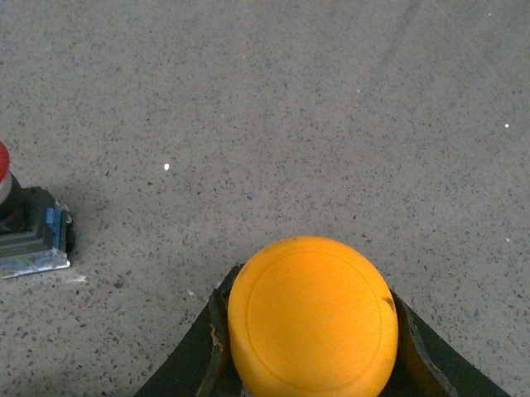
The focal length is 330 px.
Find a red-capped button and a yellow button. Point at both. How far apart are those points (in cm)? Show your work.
Red-capped button: at (26, 227), depth ≈ 13.8 cm
Yellow button: at (313, 318), depth ≈ 7.0 cm
Offset across the image ≈ 11.2 cm
Depth offset = 13.8 - 7.0 = 6.8 cm
Distance = √(offset across the image² + depth offset²) = √(11.2² + 6.8²) = 13.1 cm
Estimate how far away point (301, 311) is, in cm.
7.1
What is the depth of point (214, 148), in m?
0.23
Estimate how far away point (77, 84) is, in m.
0.24
